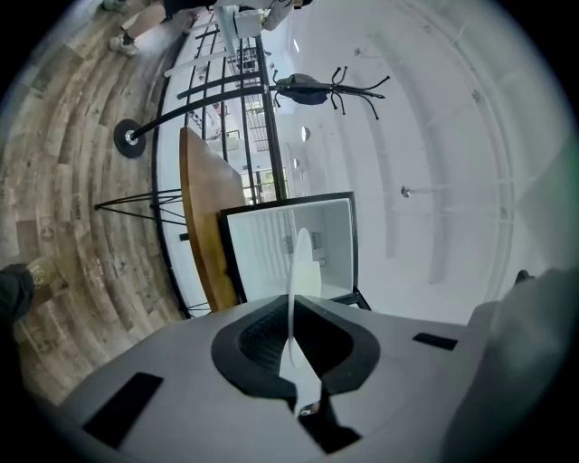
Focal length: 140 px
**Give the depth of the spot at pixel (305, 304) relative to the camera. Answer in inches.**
3.4 in.

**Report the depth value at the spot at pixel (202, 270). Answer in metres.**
0.382 m.

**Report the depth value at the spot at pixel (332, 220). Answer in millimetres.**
653 mm.

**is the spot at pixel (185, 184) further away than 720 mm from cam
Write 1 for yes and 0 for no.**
0

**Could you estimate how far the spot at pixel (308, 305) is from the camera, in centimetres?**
8.5 cm.

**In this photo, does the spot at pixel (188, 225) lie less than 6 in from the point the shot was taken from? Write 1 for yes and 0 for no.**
0

